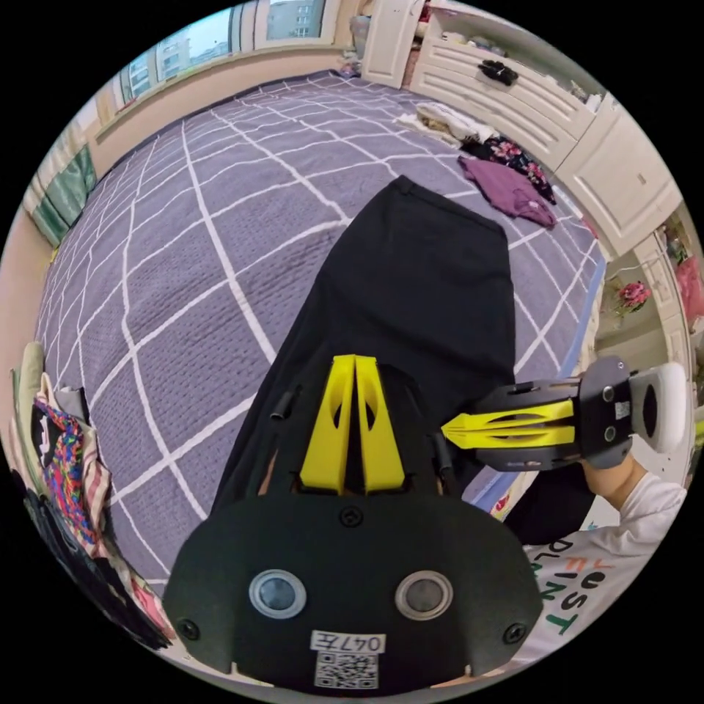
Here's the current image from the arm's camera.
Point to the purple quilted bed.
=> (x=191, y=279)
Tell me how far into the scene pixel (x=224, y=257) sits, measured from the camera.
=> 26.6 cm
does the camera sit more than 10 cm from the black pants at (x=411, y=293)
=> yes
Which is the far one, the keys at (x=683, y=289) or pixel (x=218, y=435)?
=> not found
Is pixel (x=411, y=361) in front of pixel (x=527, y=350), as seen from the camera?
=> yes
